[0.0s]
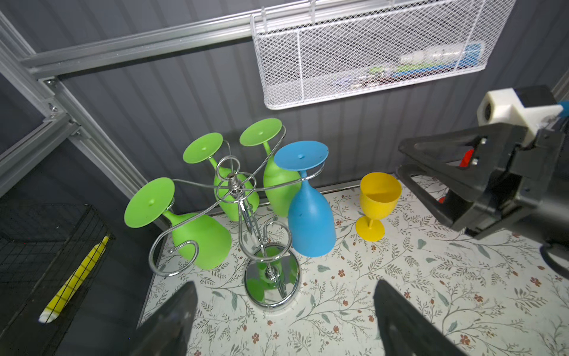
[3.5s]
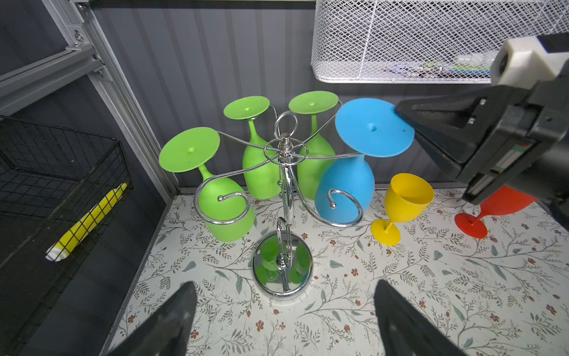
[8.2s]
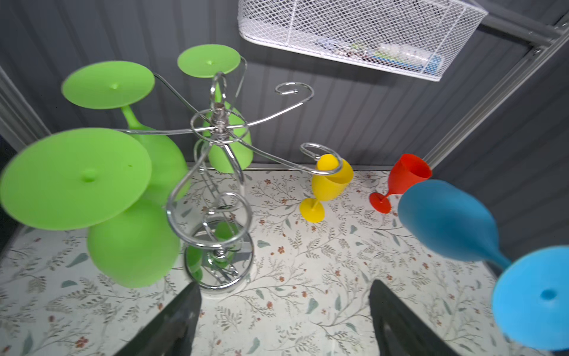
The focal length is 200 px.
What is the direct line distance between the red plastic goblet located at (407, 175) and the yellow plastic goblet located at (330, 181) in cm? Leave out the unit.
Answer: 23.4
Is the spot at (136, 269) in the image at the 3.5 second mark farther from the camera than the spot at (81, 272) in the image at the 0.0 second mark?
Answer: Yes
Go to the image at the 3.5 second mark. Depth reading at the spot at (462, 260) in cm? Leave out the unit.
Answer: 48.7
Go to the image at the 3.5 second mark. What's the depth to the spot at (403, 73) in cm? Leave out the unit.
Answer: 33.2
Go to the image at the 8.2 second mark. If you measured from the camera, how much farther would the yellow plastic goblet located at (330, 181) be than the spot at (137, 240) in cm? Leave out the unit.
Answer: 22.2
